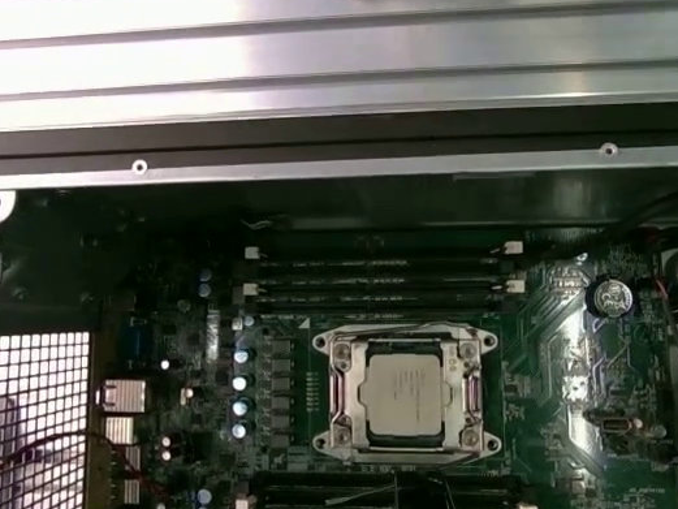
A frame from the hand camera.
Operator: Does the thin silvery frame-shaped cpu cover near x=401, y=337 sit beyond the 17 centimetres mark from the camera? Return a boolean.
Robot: true
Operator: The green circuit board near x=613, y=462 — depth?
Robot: 26.9 centimetres
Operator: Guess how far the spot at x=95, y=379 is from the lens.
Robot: 27.4 centimetres
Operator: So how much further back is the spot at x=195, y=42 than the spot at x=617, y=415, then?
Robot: 7.8 centimetres
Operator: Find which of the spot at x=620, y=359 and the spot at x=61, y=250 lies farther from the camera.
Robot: the spot at x=620, y=359
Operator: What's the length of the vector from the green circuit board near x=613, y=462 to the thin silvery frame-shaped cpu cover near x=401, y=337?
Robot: 13.0 centimetres
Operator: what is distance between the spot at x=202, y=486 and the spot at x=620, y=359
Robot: 24.2 centimetres
